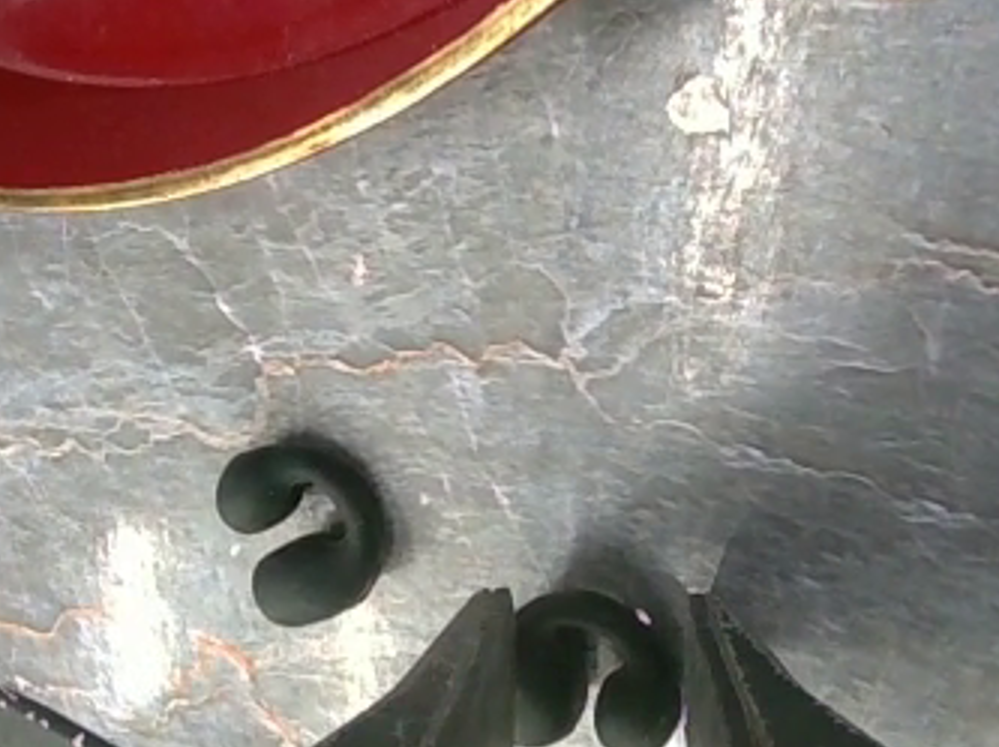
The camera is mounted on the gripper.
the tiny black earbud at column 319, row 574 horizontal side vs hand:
Left.
